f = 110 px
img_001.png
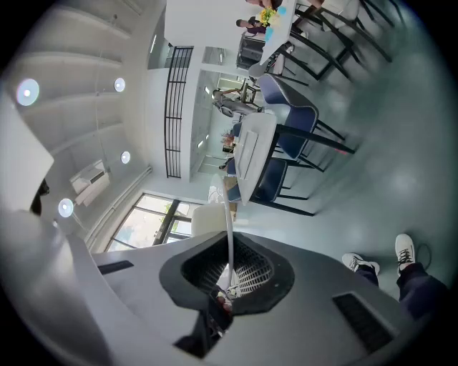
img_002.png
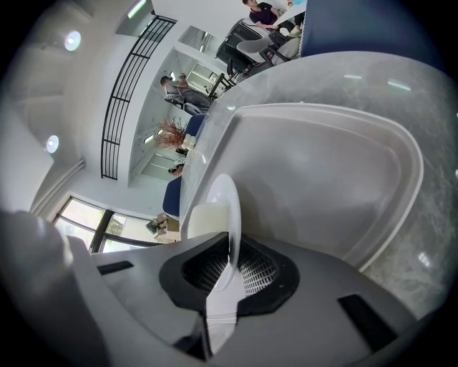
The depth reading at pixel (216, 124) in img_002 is 0.39 metres.
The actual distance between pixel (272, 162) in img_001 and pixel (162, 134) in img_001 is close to 5.22 metres.
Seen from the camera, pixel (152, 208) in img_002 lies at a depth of 3.51 metres.
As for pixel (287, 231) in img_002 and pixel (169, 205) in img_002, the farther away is pixel (169, 205) in img_002.
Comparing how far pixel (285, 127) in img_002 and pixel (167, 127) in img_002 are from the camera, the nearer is pixel (285, 127) in img_002.
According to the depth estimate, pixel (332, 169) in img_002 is 0.07 metres from the camera.
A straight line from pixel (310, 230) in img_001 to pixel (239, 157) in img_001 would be 1.06 metres long.
